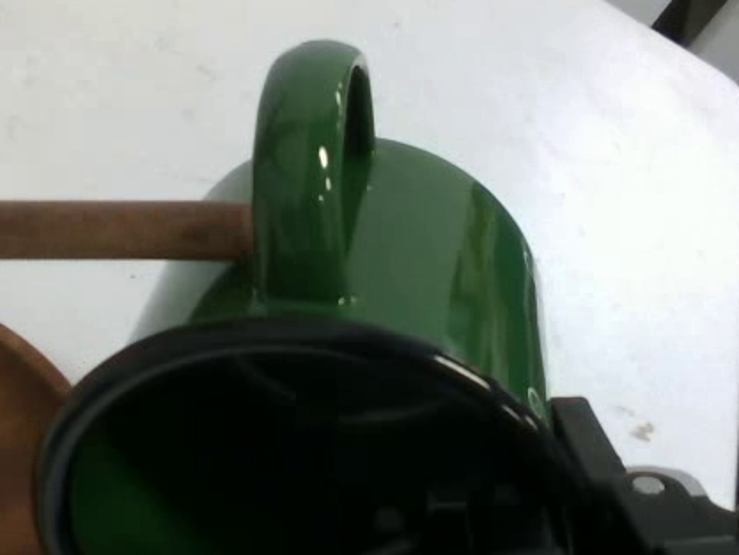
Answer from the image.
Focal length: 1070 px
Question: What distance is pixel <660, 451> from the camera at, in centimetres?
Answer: 41.8 cm

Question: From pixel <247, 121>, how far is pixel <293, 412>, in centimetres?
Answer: 23.5 cm

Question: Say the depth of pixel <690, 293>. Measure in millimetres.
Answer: 483 mm

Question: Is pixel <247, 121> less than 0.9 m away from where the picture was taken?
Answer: Yep

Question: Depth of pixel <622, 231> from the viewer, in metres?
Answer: 0.488 m

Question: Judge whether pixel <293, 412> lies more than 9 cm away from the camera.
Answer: Yep

